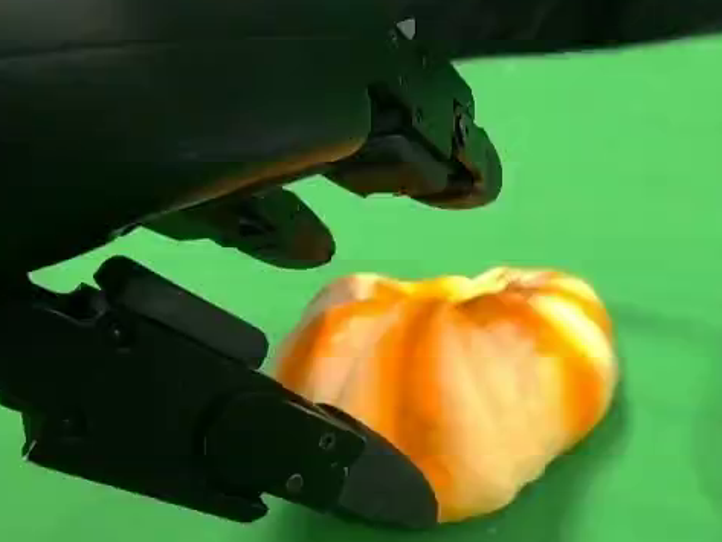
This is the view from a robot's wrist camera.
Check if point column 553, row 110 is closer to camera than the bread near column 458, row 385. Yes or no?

no

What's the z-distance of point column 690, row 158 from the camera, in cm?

It's about 28.2 centimeters away.

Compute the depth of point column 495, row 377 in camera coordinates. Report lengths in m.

I'd estimate 0.149 meters.

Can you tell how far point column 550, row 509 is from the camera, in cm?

Maybe 15.8 centimeters.

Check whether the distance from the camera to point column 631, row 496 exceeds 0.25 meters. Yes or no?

no

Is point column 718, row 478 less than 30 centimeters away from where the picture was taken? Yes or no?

yes

